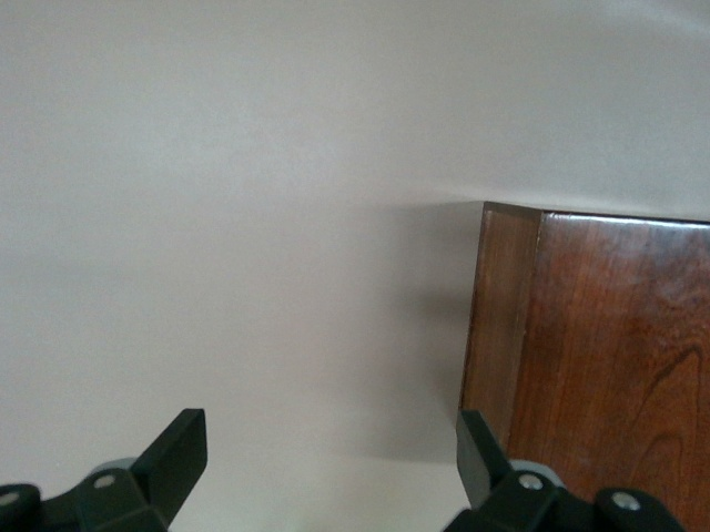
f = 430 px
Identify whichever of the box at pixel (599, 356) and the spot at (29, 473) lies farther from the camera.
the spot at (29, 473)

Which is further into the scene, the spot at (37, 73) or the spot at (129, 400)?
the spot at (129, 400)

Looking at this photo, would you say the spot at (394, 464) is nearer to the camera than the spot at (670, 140)?
no

How far is the box at pixel (599, 356) located from the spot at (37, 73)?
30.2 inches

Estimate depth: the spot at (199, 83).
22.5 inches

